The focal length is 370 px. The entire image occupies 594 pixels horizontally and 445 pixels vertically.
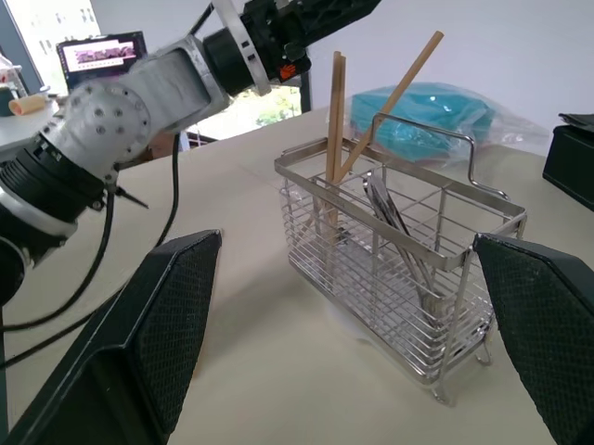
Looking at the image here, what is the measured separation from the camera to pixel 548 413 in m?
0.071

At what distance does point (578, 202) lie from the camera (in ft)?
1.585

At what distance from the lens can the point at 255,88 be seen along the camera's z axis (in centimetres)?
26.9

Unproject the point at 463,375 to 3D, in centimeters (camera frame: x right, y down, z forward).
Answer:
(13.7, 12.3, 28.9)

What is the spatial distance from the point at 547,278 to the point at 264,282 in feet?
1.140

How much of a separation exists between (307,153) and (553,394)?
302mm

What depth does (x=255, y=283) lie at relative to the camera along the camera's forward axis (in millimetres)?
405

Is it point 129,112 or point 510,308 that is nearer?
point 510,308

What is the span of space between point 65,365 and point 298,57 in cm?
24.8

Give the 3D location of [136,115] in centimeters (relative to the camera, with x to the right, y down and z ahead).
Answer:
(-10.4, -7.2, 24.6)

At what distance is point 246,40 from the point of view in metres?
0.245

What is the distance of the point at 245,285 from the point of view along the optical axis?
0.406 metres

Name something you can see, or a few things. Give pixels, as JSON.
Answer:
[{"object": "metal spoon", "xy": [390, 217]}]

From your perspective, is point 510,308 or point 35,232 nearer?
point 510,308

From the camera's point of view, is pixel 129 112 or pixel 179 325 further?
pixel 129 112

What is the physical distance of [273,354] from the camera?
326 millimetres

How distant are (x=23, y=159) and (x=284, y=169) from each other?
188 millimetres

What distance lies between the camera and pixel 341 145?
1.170 feet
